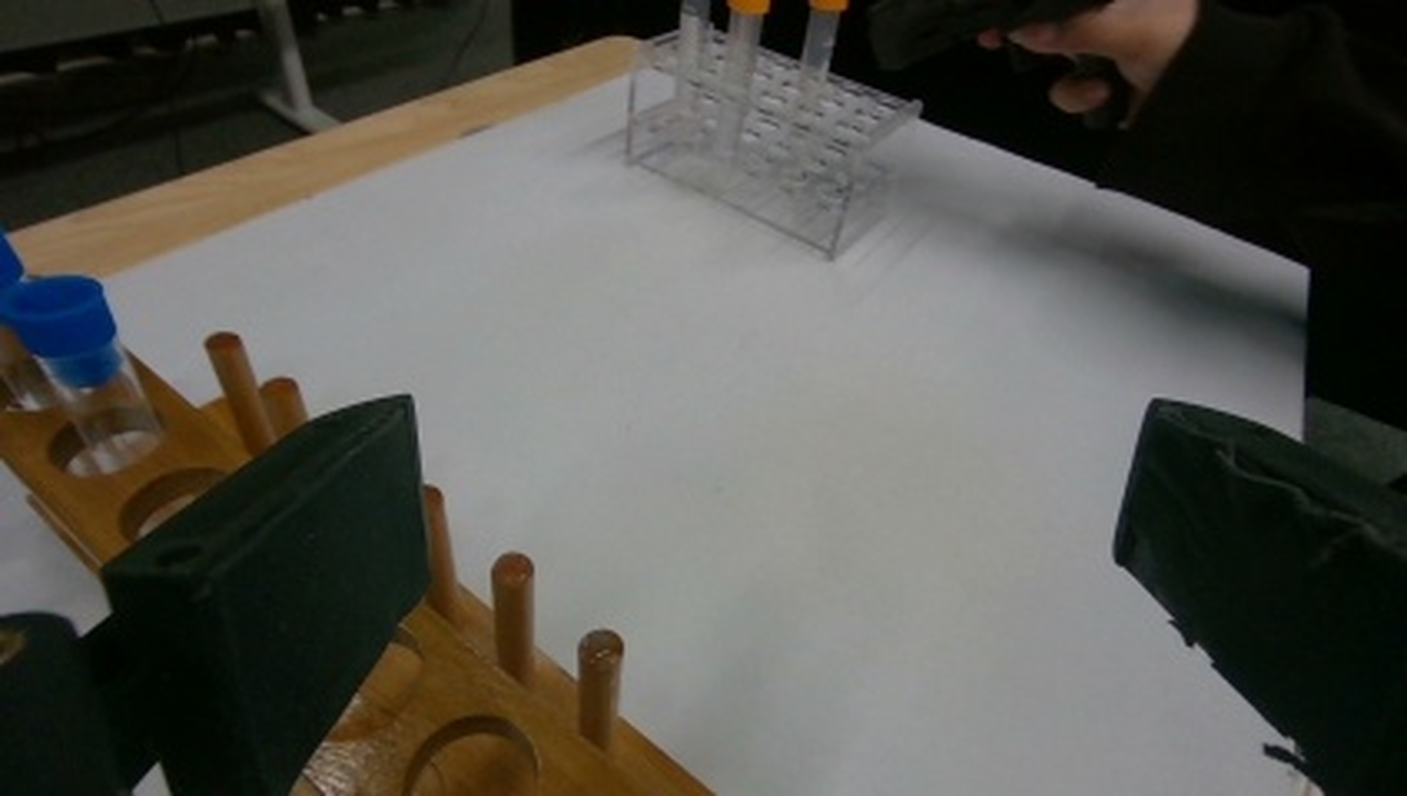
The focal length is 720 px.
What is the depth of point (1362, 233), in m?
0.367
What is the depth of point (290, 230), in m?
0.370
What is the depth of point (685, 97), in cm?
44.8
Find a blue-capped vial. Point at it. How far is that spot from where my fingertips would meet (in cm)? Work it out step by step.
Where the fingertips would meet: pixel (769, 441), depth ≈ 11.2 cm
Blue-capped vial: pixel (54, 310), depth ≈ 14.2 cm
Ahead = object depth − fingertip depth = 14.2 − 11.2 = 3.0 cm
Right of the fingertips ≈ -13.9 cm
Down from the fingertips ≈ -2.4 cm
Total distance = √(ahead² + right² + down²) = √(3.0² + (-13.9)² + (-2.4)²) = 14.4 cm
